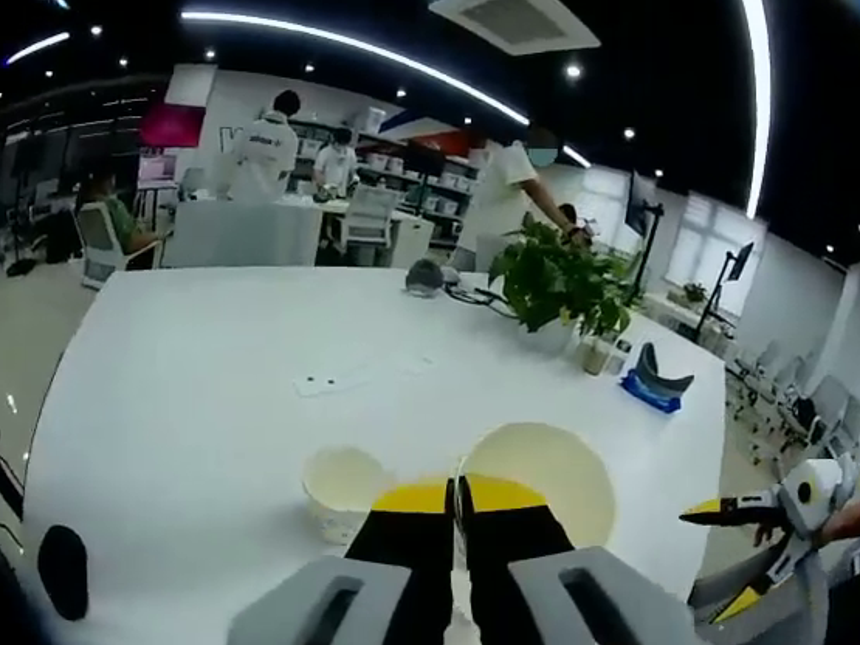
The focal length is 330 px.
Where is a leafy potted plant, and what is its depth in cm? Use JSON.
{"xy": [563, 279], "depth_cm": 71.4}
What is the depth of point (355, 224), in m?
2.817
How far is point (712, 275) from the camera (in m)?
4.137
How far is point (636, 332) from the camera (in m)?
1.334
